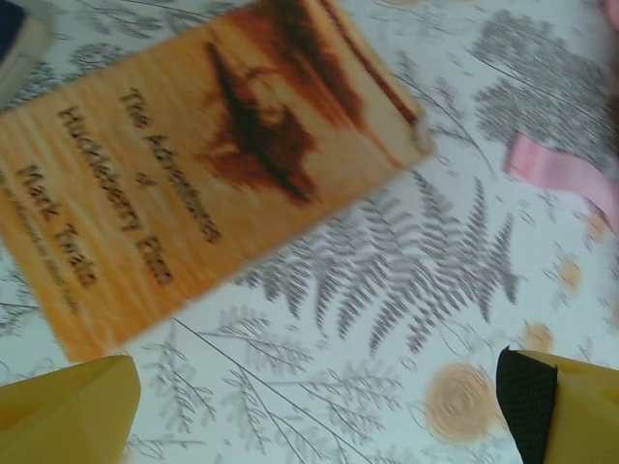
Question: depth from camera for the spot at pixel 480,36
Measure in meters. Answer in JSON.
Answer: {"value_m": 0.216}

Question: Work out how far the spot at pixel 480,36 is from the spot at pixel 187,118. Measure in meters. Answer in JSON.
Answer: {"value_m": 0.174}

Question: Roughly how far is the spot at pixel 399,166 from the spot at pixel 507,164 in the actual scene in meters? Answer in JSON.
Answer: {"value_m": 0.086}

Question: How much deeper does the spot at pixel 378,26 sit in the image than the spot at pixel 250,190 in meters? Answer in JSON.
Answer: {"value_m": 0.047}

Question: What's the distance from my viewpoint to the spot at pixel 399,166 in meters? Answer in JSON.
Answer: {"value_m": 0.165}

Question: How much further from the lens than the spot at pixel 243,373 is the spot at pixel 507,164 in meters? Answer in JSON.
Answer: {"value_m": 0.036}

